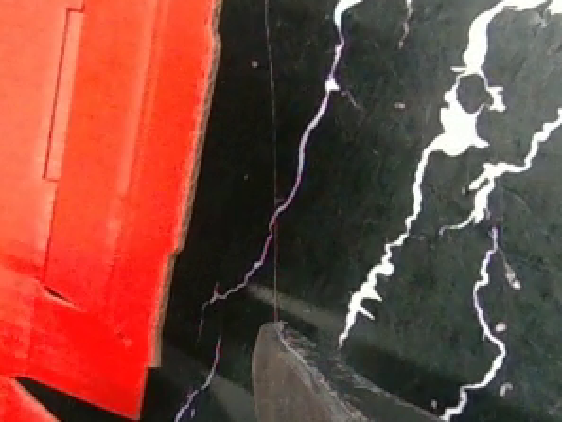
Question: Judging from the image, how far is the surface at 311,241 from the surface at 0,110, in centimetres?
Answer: About 7.2 centimetres, straight-line.

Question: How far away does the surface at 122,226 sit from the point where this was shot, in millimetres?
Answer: It's 160 millimetres away.

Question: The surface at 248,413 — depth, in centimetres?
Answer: The camera is 18.5 centimetres from the surface at 248,413.

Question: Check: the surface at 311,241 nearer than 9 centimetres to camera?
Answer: nope

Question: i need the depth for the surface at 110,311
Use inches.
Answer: Roughly 6.4 inches from the viewpoint.

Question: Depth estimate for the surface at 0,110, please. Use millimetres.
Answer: I'd estimate 169 millimetres.

